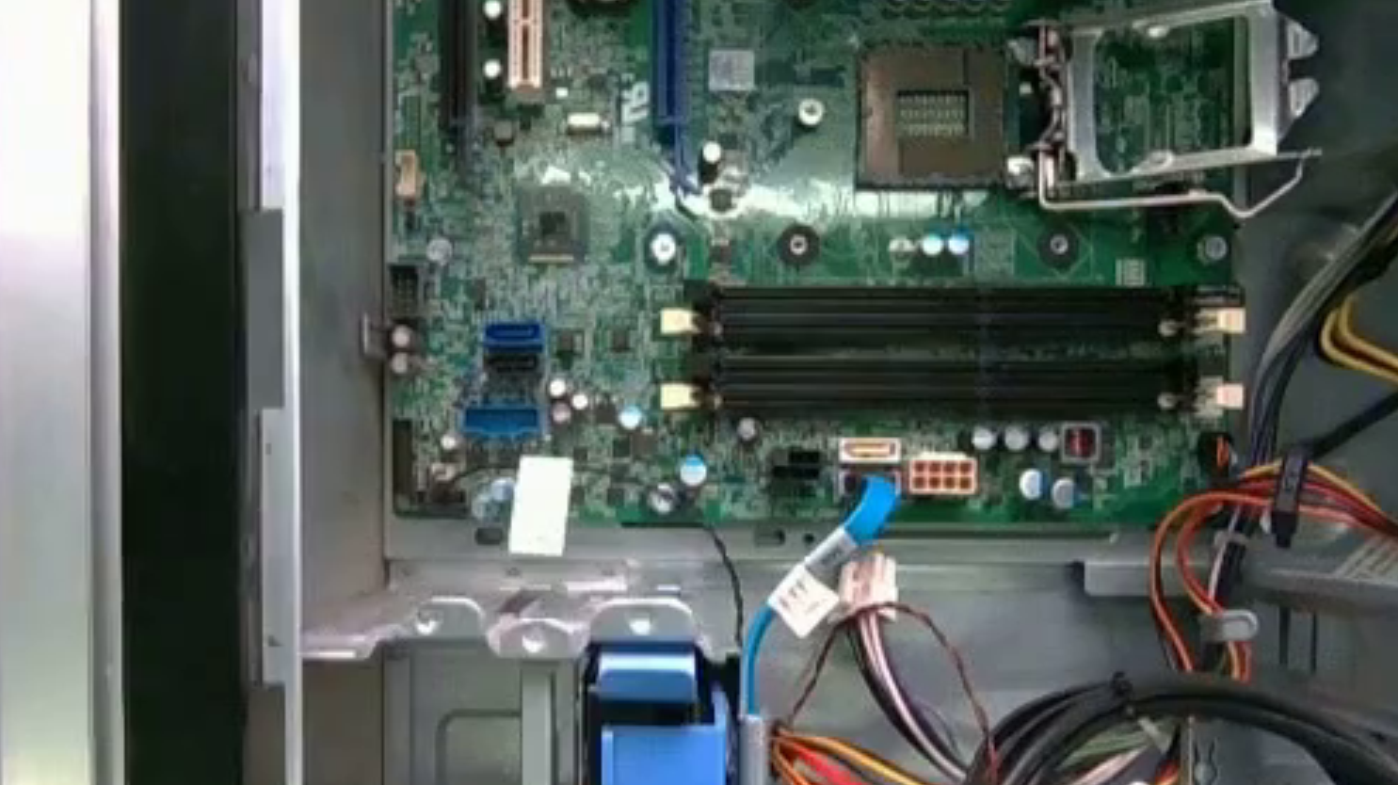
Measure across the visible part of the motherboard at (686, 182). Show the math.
Actual size ≈ 23.6 cm
Opposite edges: (391, 182), (1227, 182)
Size in pixels = 1227 - 391 = 836 px
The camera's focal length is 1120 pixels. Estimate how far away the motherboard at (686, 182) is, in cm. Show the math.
Depth = focal length * actual size / size in pixels = 1120 * 23.6 / 836 = 31.6 cm
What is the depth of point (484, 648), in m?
0.192
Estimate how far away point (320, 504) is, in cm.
28.2
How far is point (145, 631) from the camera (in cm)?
17.5
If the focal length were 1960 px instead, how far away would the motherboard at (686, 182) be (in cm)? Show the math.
Depth = focal length * actual size / size in pixels = 1960 * 23.6 / 836 = 55.3 cm
